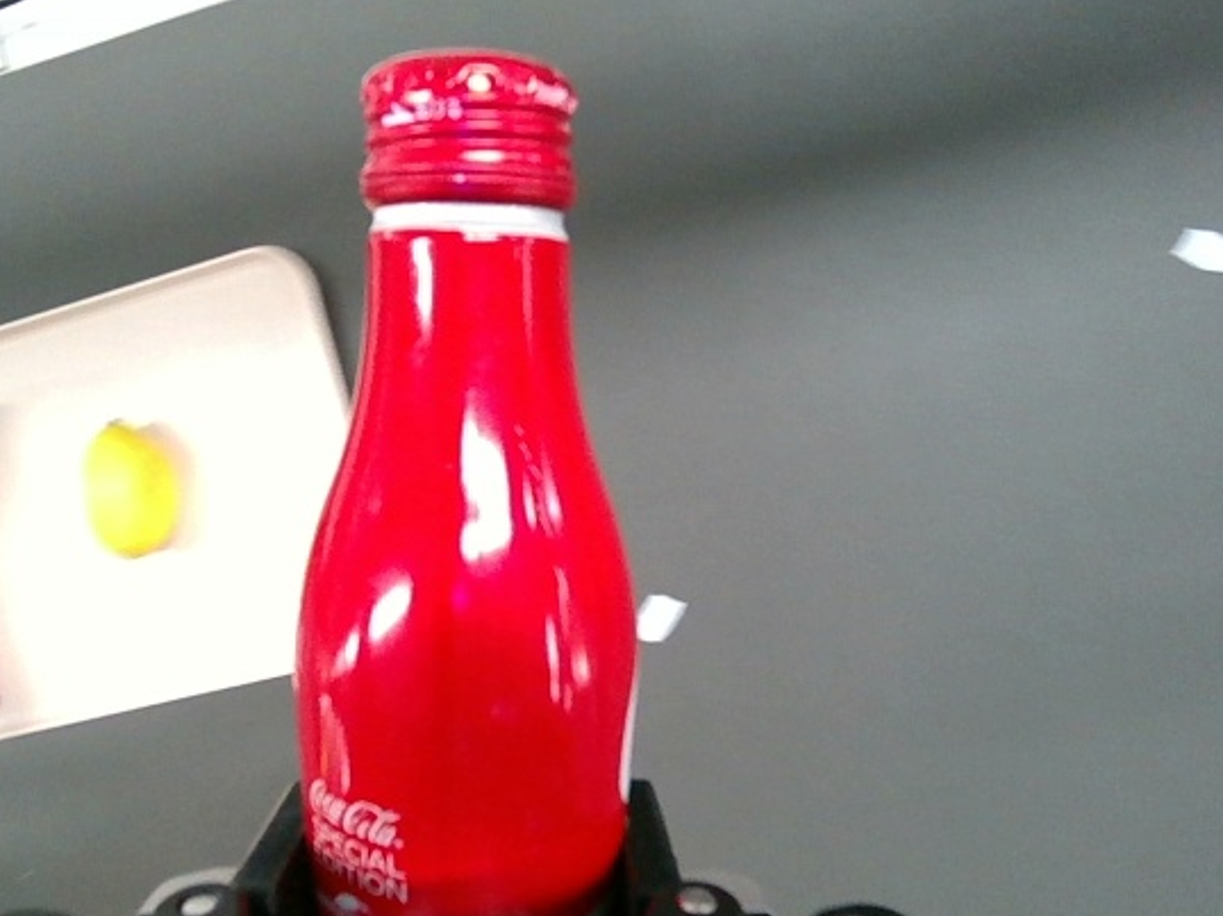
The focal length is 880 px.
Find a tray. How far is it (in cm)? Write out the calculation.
Location: (214, 353)
Edge pixels: (48, 313), (167, 700)
Apparent size = sqrt((167 - 48)**2 + (700 - 313)**2) = 405 px
True size ~ 26.5 cm
Depth = focal length * true size / apparent size = 880 * 26.5 / 405 = 57.6 cm
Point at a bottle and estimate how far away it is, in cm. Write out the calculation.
Location: (467, 630)
Edge pixels: (310, 559), (624, 559)
Apparent size = 624 - 310 = 314 px
True size ~ 4.2 cm
Depth = focal length * true size / apparent size = 880 * 4.2 / 314 = 11.8 cm
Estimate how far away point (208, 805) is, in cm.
59.5
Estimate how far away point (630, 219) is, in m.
0.52
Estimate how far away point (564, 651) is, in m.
0.11
